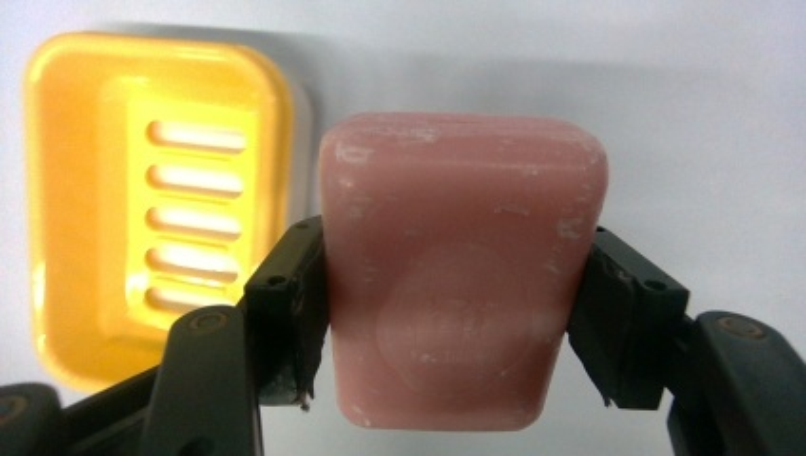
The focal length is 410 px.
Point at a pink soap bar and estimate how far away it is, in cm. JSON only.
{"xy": [462, 194], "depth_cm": 6.6}
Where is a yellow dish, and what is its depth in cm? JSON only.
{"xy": [160, 114], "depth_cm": 16.0}
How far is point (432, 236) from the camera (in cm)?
7.0
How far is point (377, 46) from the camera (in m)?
0.16
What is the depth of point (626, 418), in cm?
16.7
